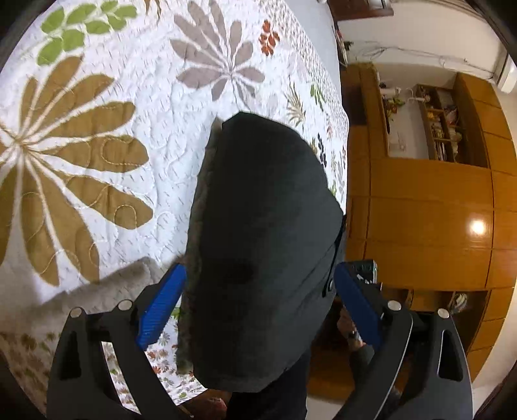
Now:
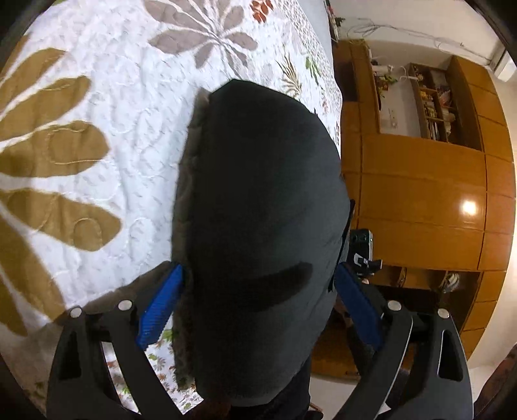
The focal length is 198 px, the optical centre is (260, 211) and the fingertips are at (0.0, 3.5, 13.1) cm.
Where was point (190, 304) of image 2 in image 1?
[196, 290]
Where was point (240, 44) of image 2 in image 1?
[249, 77]
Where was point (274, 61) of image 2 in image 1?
[280, 91]
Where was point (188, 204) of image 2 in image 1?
[201, 209]
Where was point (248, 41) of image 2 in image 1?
[256, 75]
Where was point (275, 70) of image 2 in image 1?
[280, 100]
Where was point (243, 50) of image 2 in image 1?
[252, 83]
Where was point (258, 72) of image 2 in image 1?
[265, 102]
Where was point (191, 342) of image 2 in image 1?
[194, 327]
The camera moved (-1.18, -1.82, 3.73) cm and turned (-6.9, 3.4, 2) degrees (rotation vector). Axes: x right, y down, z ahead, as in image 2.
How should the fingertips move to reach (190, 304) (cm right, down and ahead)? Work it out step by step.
In image 1: (196, 290)
Lens distortion: too large to triangulate
Depth ~ 13.8 cm
Right of the camera ~ -5.5 cm
Down from the camera ~ 7.4 cm
Offset = (right, down, depth) - fingertips = (-5.5, 7.4, 13.8) - (0.0, 3.5, 13.1) = (-5.5, 3.9, 0.7) cm
Would closing now pinch that exact spot? no
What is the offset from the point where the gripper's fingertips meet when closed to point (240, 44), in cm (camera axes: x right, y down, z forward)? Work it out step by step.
In image 1: (249, 77)
Lens distortion: too large to triangulate
Depth ~ 15.3 cm
Right of the camera ~ -2.0 cm
Down from the camera ~ -17.8 cm
Offset = (right, down, depth) - fingertips = (-2.0, -17.8, 15.3) - (0.0, 3.5, 13.1) = (-2.0, -21.3, 2.2) cm
Would closing now pinch that exact spot? no
